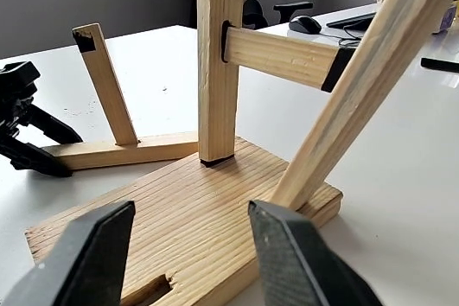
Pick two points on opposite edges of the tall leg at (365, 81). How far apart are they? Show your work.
Real size: about 2.6 cm
Opposite edges: (346, 69), (386, 96)
Apparent size = sqrt((386 - 346)^2 + (96 - 69)^2) = 48 px
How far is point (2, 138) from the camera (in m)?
0.258
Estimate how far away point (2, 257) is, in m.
0.216
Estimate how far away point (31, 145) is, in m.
0.280
